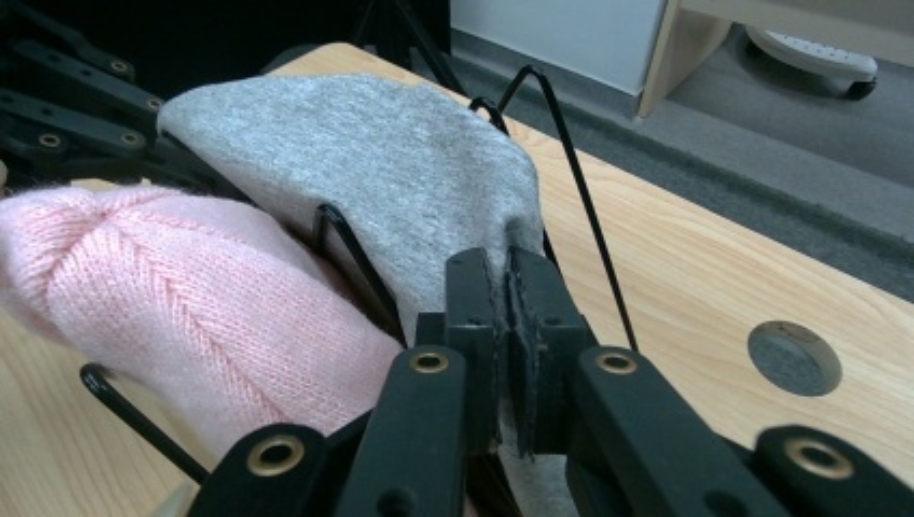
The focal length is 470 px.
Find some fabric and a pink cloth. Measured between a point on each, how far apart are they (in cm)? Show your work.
Fabric: at (361, 143), depth ≈ 14.3 cm
Pink cloth: at (160, 276), depth ≈ 9.2 cm
Difference in the image plane ≈ 4.9 cm
Depth difference = 14.3 − 9.2 = 5.1 cm
Total distance = √(difference in the image plane² + depth difference²) = √(4.9² + 5.1²) = 7.1 cm
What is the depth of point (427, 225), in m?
0.125
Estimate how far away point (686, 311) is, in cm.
30.0
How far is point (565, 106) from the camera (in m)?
1.443
